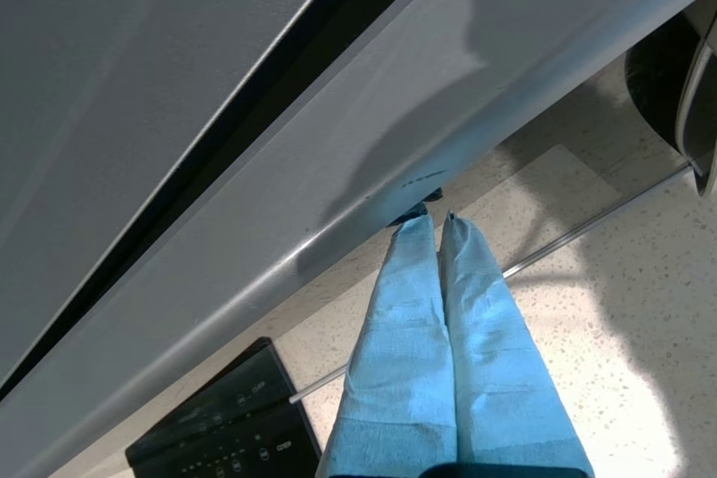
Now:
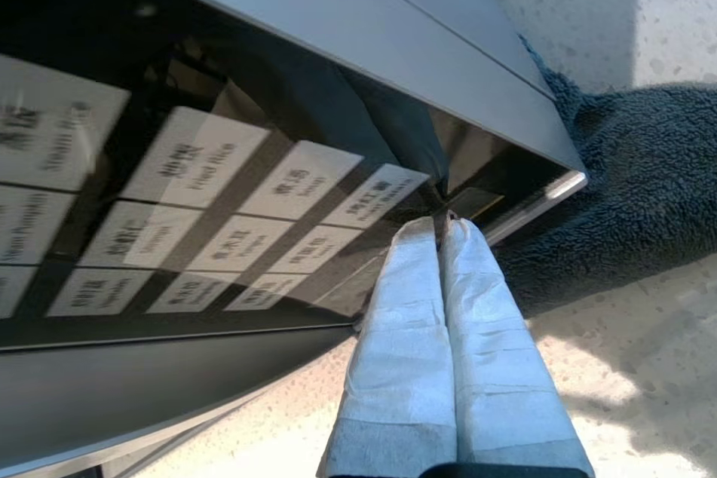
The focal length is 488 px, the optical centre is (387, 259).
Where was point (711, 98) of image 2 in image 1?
out of view
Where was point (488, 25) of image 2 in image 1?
out of view
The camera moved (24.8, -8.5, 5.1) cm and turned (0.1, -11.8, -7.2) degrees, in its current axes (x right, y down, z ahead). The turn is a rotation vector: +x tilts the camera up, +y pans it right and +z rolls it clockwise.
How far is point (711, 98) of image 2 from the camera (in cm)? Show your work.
Same point in image 1: out of view, so can't triangulate
Depth ~ 13.6 cm
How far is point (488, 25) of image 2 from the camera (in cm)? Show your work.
Same point in image 1: out of view, so can't triangulate
Depth ~ 14.4 cm
